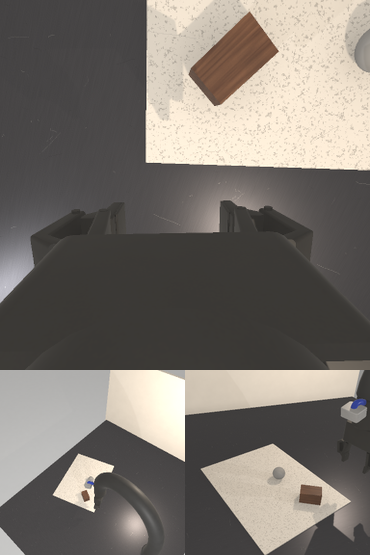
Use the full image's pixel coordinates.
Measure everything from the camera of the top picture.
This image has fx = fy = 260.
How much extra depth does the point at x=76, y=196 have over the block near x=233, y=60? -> About 6.1cm
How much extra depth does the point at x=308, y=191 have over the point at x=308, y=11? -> About 4.6cm
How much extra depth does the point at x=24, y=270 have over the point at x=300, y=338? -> About 24.0cm
